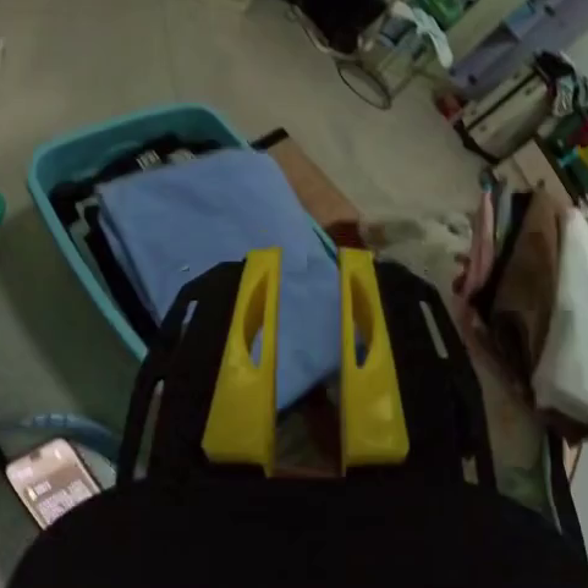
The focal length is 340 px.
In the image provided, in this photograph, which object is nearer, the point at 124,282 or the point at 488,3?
the point at 124,282

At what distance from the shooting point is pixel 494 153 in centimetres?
269.8

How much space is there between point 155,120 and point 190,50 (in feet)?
3.247

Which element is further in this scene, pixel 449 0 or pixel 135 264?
pixel 449 0

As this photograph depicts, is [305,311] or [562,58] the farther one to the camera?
[562,58]

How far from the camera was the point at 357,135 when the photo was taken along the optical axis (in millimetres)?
1779

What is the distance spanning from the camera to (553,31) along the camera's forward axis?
83.12 inches

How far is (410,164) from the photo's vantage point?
6.485 ft

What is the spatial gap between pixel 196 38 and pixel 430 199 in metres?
1.634

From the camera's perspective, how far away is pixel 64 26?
102.2 cm

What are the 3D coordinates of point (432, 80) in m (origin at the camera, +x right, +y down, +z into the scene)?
(1.376, -2.088, 2.786)

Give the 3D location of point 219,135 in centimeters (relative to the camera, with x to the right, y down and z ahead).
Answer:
(-19.6, -40.2, 80.7)

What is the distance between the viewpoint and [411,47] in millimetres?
2171

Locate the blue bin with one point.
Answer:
(56, 171)

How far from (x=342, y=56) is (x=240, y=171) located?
7.017 ft

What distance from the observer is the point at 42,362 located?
0.668 meters

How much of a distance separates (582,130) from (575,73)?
0.570m

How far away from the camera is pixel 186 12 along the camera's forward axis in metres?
1.445
